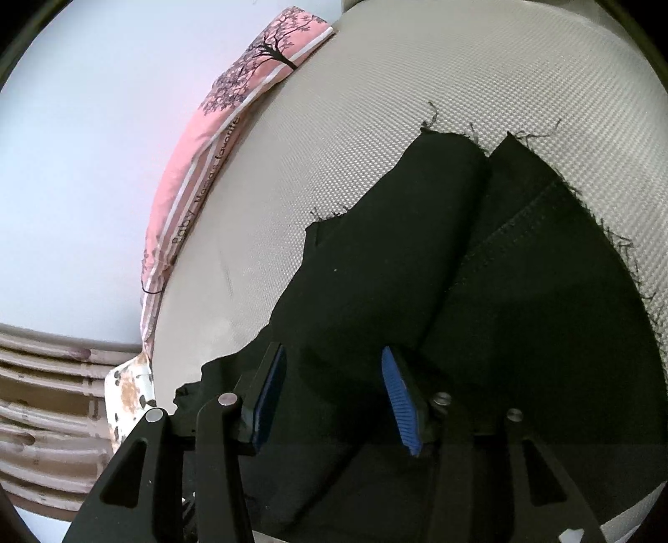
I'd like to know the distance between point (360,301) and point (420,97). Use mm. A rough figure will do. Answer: ~146 mm
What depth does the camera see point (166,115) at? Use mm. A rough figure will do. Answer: I'd say 359 mm.
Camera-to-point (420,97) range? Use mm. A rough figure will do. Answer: Its depth is about 137 mm.
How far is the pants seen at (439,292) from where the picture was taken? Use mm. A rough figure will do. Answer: 115 mm.
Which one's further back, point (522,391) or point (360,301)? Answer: Looks like point (360,301).
